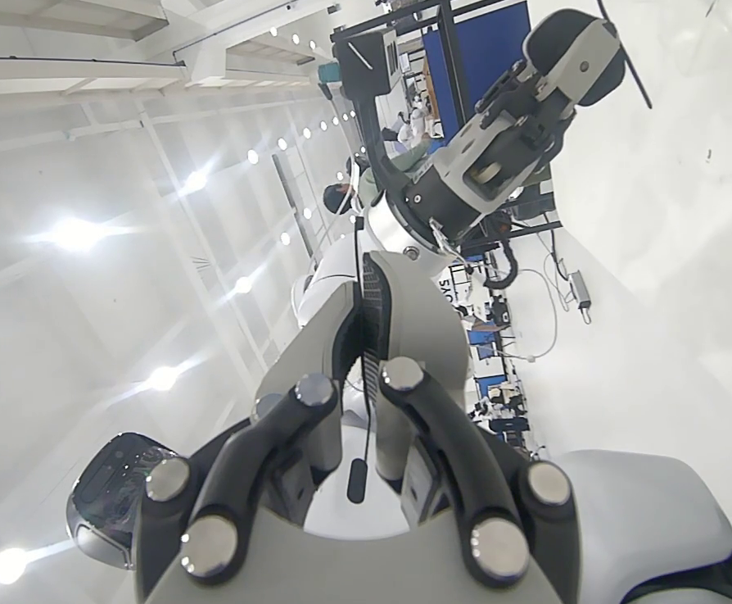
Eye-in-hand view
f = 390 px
farther from camera: the point at x=648, y=165 or the point at x=477, y=438? Tell me briefly.

The point at x=648, y=165 sits farther back.

Along the viewing direction, how far away is the point at x=416, y=478? In meters, please. Tell me briefly.

The depth is 0.088 m.

Please tell me the depth of the point at x=176, y=222 as seen from the camera. In meters, please. Tell me briefly.

Somewhere near 4.442 m.

What's the range from the camera to the point at x=46, y=410? In meters, please. Tell me briefly.

Approximately 3.218 m.

Identify whichever of the point at x=597, y=61 and the point at x=54, y=237 lies farther from the camera. Tell me briefly.

The more distant is the point at x=54, y=237.

